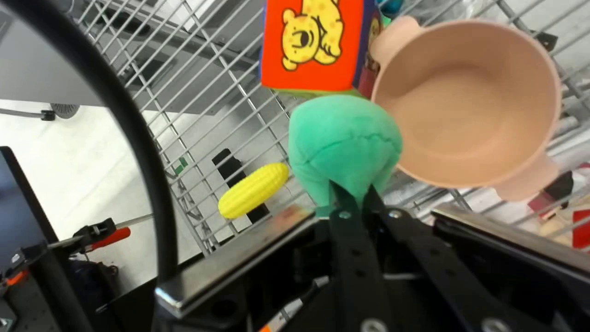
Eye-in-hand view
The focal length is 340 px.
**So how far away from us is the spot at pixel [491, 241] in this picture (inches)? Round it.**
4 inches.

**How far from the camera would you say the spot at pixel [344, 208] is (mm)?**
139 millimetres.

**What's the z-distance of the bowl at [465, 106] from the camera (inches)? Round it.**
10 inches.

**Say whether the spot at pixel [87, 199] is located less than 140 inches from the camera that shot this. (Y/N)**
Y.

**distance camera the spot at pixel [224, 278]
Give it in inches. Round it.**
4 inches.

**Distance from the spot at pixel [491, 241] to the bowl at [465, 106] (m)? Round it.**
0.16 metres.

